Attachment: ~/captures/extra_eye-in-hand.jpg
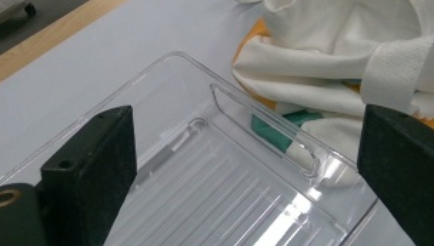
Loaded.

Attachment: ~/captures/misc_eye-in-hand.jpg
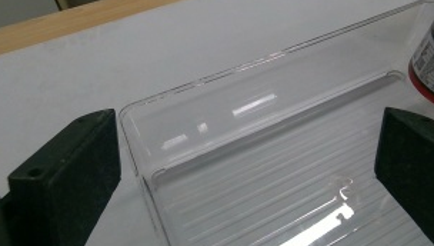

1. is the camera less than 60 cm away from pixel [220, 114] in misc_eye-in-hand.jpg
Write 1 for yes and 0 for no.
1
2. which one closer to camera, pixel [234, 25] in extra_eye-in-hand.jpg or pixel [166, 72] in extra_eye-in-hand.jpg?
pixel [166, 72] in extra_eye-in-hand.jpg
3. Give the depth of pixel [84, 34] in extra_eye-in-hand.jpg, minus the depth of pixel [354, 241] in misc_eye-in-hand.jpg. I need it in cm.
17.8
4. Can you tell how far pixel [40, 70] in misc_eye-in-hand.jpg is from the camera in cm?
32.4
